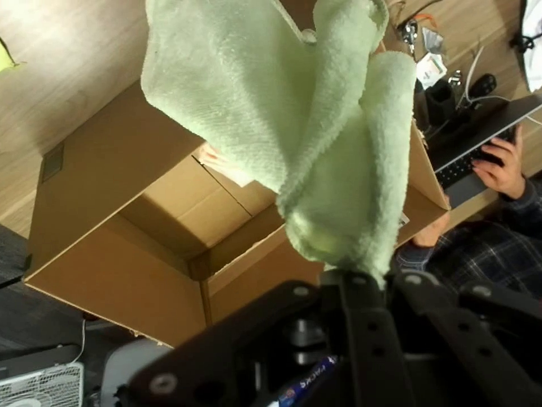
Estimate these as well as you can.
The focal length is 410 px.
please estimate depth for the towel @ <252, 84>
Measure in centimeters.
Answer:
About 16.0 centimeters from the camera.
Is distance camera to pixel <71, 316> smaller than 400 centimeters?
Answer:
yes
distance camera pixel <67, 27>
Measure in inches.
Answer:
Looks like 22.1 inches.
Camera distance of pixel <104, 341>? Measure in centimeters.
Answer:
The camera is 193.2 centimeters from pixel <104, 341>.
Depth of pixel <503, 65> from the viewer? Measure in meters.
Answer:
Maybe 0.828 meters.
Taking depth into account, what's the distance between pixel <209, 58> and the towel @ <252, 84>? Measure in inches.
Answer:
0.8 inches
